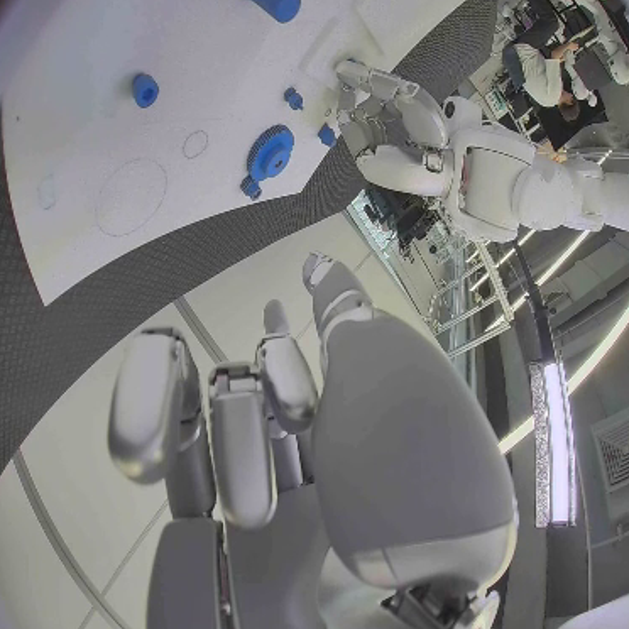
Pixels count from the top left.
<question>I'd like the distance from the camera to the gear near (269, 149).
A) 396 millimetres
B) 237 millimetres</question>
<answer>B)</answer>
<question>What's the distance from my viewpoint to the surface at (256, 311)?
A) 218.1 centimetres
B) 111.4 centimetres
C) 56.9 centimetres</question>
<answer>B)</answer>
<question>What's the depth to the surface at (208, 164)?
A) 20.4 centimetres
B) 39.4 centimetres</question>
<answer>A)</answer>
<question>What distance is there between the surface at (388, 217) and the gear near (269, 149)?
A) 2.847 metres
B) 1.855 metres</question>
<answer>B)</answer>
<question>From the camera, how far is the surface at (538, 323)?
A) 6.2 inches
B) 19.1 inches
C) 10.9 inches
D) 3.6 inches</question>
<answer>B)</answer>
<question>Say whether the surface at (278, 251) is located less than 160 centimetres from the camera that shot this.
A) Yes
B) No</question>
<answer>A)</answer>
